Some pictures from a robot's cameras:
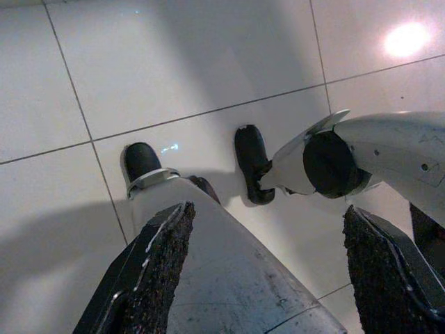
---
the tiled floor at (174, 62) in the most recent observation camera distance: 23.8 inches
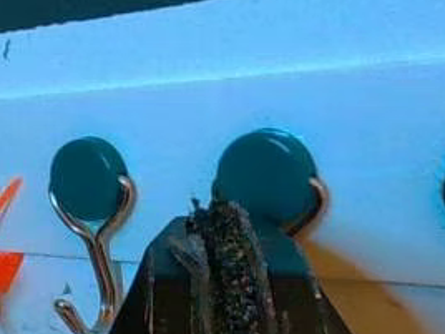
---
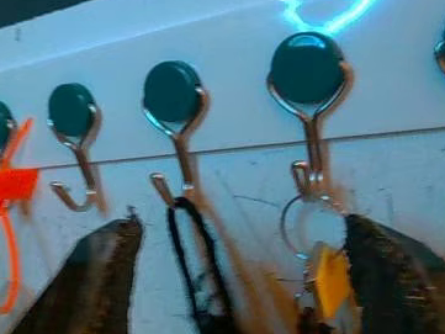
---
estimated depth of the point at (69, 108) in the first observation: 21.5 inches
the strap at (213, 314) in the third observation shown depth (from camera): 6.4 inches
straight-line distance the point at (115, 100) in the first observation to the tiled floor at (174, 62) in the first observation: 5.8 inches
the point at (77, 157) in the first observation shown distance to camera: 22.2 inches
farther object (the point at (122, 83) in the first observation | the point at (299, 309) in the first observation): The point at (122, 83) in the first observation
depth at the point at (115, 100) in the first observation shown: 22.4 inches
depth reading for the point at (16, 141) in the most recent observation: 7.5 inches
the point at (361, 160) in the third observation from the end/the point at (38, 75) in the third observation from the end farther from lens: The point at (38, 75) in the third observation from the end
